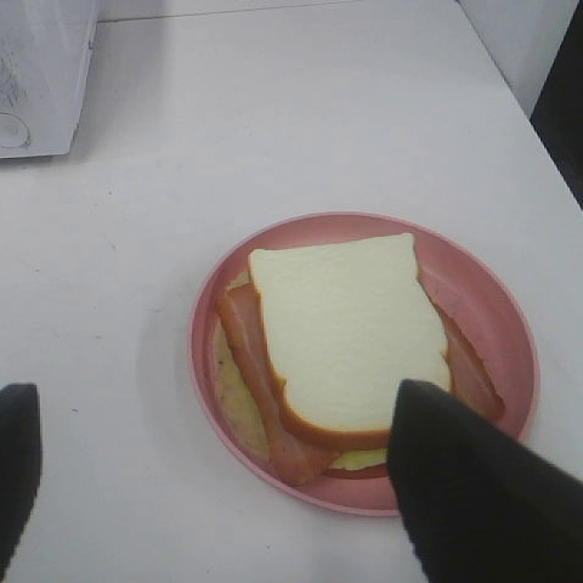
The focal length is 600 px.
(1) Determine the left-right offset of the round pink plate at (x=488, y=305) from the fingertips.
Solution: Right by 181 mm
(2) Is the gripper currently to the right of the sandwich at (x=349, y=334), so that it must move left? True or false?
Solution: False
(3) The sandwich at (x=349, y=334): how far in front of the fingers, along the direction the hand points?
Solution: Approximately 210 mm
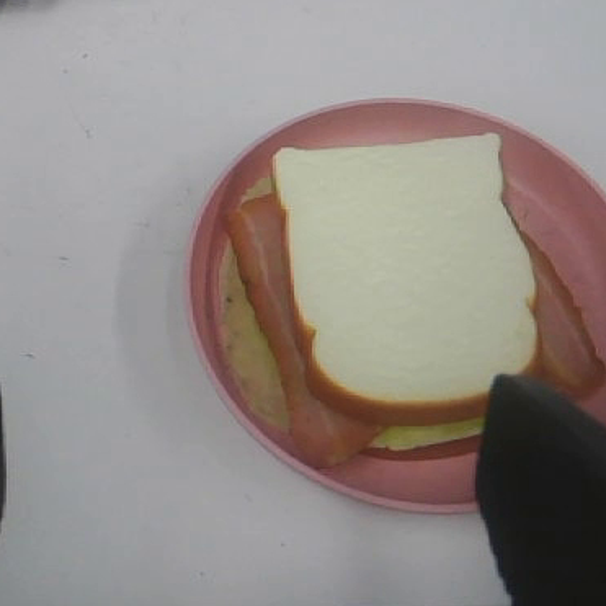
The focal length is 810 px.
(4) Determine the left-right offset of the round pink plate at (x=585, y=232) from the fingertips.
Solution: Right by 171 mm
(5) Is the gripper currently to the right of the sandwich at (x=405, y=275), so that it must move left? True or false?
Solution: False
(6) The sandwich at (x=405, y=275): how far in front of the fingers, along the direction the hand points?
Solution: Approximately 212 mm
